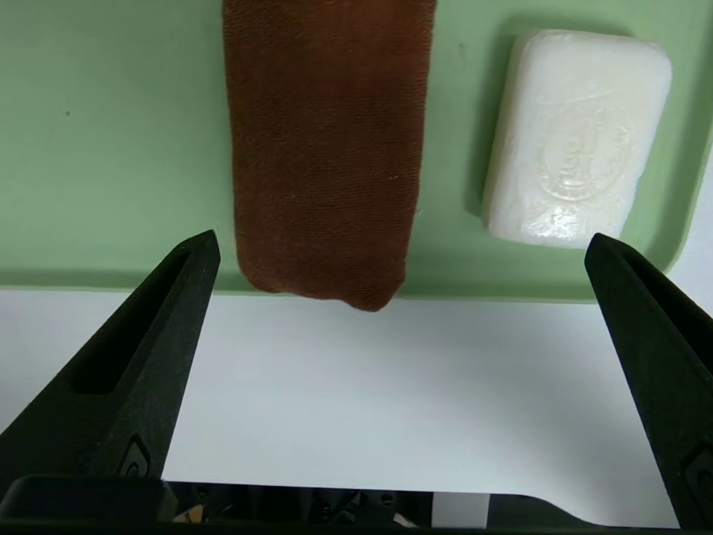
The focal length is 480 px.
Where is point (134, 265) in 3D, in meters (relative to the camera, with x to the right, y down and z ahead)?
(-0.117, -0.001, 0.254)

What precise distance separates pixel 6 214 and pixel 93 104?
0.259ft

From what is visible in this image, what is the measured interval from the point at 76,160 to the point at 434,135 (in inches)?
6.81

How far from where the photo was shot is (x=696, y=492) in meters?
0.076

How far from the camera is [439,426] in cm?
28.2

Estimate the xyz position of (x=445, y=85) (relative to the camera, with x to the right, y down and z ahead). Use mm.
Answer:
(39, -81, 213)

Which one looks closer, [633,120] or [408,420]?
[633,120]

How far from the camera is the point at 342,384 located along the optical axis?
0.903 feet

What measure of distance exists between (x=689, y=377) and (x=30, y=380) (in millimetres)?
331

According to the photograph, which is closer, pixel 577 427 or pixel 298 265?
pixel 298 265

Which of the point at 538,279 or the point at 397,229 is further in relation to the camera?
the point at 538,279

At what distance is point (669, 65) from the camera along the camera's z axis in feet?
0.598

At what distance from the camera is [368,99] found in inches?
6.53

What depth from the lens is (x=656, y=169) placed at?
0.221 m

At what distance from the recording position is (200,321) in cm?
10.6

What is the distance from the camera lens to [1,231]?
251mm

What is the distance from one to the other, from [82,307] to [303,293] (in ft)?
0.466

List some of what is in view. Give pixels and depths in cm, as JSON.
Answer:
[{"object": "towel", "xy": [326, 140], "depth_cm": 17.2}]
